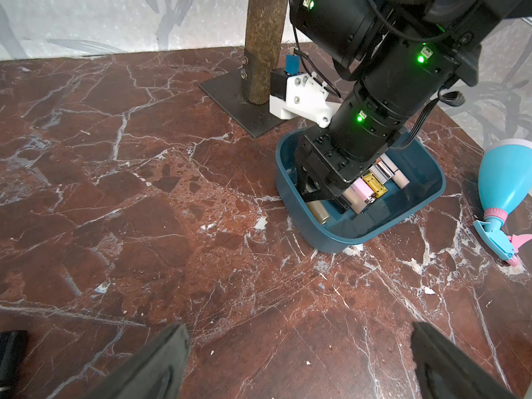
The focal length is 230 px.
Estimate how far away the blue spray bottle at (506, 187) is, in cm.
40.3
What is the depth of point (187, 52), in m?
0.439
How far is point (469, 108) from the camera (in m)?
0.607
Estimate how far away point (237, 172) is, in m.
0.336
